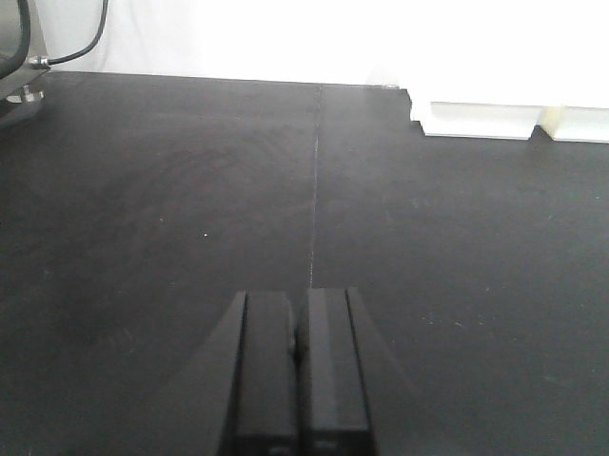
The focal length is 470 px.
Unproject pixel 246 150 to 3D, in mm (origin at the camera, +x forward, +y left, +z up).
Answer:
(548, 55, 66)

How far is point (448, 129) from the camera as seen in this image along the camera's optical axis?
23.36 inches

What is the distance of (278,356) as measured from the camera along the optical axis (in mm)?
89

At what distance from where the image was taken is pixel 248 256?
381mm

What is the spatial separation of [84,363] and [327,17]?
0.617m

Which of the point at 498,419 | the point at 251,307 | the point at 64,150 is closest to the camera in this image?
the point at 251,307

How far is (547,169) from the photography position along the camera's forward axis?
1.737 feet

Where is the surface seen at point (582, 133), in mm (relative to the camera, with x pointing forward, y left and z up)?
(583, -354, 91)

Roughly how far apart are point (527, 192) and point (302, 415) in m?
0.474

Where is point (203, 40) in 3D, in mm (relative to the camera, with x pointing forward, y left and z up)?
(765, 148, 271)

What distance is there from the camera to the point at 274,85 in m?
0.760

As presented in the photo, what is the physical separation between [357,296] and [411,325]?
0.235m

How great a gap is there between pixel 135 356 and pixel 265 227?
0.160 meters

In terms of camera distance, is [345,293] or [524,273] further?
[524,273]

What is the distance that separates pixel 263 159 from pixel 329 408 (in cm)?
46.6

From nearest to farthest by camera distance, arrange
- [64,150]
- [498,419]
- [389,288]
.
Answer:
[498,419], [389,288], [64,150]

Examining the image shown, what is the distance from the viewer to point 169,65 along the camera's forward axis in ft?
2.587

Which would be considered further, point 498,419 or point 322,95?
point 322,95

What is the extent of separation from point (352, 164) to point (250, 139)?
0.440 ft

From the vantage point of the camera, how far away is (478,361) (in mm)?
299

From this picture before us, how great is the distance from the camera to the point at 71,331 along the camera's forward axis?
1.024 feet

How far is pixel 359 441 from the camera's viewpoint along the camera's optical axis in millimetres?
71

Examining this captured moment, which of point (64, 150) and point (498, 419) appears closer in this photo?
point (498, 419)
